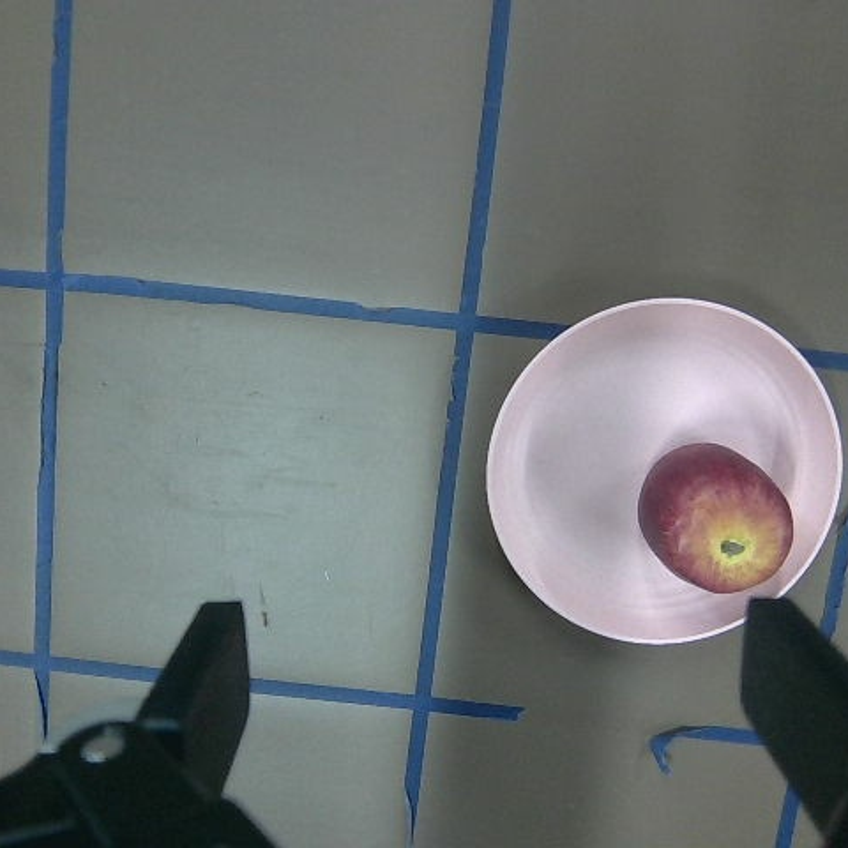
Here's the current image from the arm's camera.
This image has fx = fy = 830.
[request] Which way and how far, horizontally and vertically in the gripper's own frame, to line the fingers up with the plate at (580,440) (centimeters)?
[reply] right 6.6 cm / down 3.9 cm
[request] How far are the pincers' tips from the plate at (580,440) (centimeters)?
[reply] 33.0 cm
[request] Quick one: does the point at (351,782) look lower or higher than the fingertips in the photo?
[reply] lower
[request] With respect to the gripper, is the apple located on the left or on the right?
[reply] right
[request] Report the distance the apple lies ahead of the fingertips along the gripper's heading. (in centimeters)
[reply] 25.3 cm
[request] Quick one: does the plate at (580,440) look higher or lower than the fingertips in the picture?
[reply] higher
